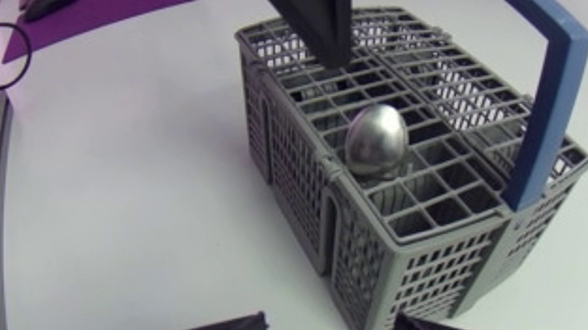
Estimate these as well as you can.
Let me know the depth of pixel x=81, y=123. Around 43.8 centimeters.
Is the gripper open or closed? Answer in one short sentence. The gripper is open.
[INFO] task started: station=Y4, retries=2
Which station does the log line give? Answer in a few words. Station Y4
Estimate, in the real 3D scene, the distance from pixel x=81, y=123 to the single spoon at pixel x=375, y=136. Around 37.3 centimeters.
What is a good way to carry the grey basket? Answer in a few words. Lift it by its handle.
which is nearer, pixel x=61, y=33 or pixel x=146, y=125 Pixel x=146, y=125.
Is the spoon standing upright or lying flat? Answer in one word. Upright
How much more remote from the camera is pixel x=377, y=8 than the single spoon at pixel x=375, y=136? Around 15.8 centimeters.
